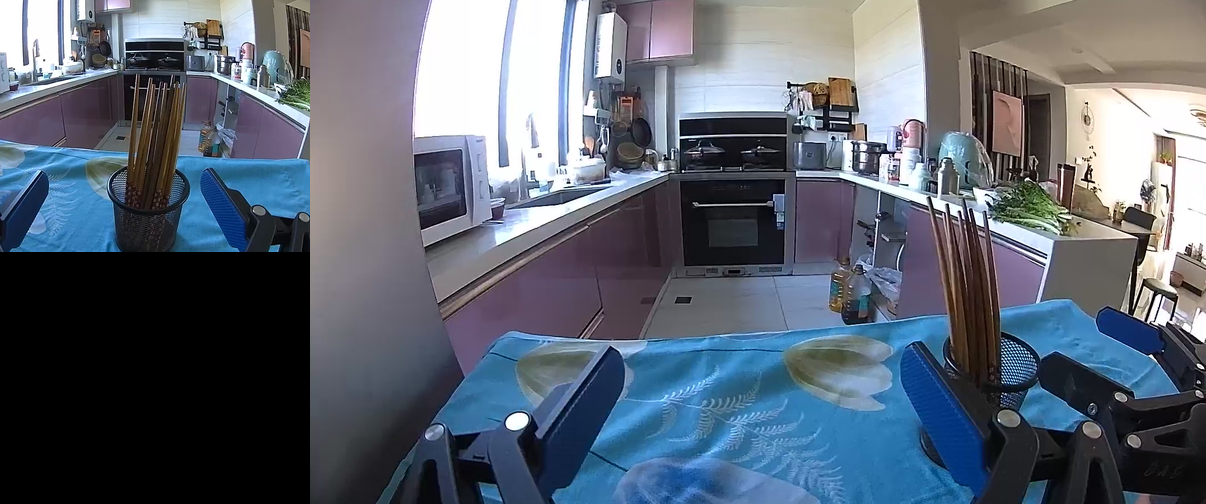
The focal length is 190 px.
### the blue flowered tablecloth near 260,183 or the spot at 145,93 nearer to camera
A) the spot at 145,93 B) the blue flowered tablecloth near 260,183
B

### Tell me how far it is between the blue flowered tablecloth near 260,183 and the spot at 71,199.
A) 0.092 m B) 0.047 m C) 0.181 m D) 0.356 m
D

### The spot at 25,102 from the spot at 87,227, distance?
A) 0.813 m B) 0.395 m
A

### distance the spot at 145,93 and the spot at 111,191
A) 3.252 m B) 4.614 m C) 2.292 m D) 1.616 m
C

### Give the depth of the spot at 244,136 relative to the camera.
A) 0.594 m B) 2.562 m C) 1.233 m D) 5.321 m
C

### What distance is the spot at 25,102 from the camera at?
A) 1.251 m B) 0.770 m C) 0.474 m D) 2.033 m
B

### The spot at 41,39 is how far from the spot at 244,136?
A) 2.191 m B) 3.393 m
A

